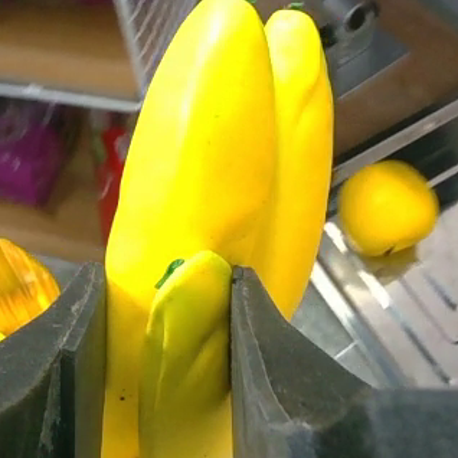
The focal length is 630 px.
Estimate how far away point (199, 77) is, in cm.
13.0
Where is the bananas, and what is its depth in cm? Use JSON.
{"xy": [225, 176], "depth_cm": 13.2}
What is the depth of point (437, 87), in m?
0.638
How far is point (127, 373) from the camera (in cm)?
12.5
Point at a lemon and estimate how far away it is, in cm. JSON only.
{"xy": [386, 206], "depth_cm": 49.3}
